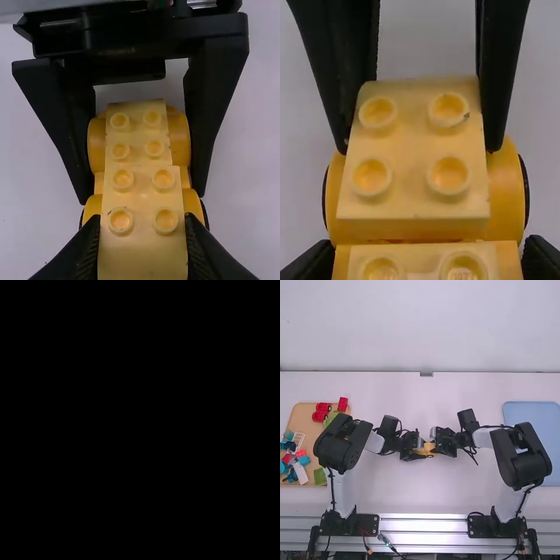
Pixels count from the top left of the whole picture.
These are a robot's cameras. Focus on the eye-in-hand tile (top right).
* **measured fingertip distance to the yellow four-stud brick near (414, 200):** 0.035 m
